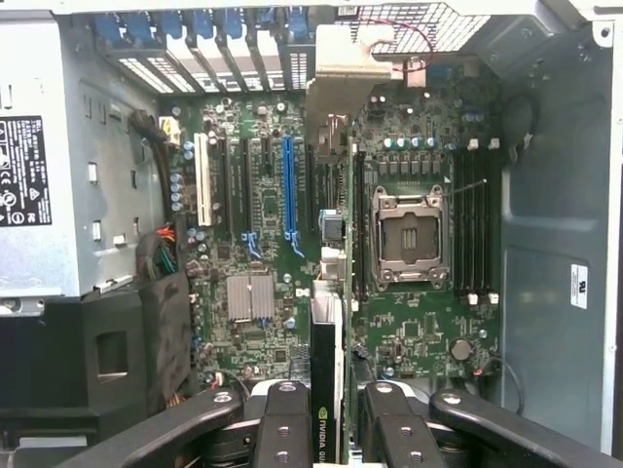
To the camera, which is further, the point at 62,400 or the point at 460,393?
the point at 62,400

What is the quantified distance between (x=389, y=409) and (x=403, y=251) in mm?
292

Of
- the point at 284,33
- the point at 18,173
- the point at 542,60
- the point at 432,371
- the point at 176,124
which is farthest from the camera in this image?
the point at 432,371

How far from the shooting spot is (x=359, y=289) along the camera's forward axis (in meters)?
0.376

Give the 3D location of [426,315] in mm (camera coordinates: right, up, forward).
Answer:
(117, -77, 384)

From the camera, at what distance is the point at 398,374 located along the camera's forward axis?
0.388 metres

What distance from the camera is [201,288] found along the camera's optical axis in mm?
379

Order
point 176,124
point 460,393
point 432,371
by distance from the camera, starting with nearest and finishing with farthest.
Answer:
point 460,393, point 176,124, point 432,371

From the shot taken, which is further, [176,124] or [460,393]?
[176,124]

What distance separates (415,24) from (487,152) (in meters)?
0.155

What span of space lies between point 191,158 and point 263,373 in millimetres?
224

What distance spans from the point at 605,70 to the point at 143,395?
366 mm

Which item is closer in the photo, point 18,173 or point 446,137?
point 18,173

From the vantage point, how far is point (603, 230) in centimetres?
24.5

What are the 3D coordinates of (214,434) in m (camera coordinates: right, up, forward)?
(-0.023, -0.047, 0.092)

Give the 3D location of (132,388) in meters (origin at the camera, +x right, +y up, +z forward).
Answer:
(-0.121, -0.102, 0.259)

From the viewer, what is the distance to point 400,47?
1.040 ft

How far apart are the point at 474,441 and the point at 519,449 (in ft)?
0.044

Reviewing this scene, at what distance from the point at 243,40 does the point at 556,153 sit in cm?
24.6

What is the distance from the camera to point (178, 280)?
13.15 inches

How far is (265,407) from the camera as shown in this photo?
0.096m

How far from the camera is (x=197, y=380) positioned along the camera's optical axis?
0.385 m

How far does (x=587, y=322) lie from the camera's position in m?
0.261
